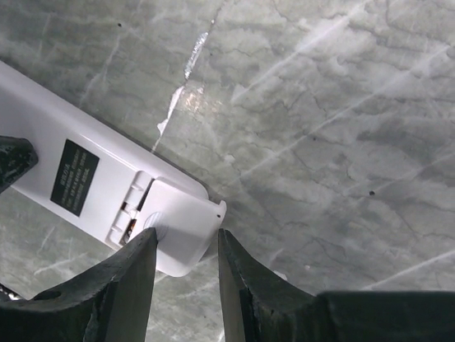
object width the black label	16 millimeters
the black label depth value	146 millimeters
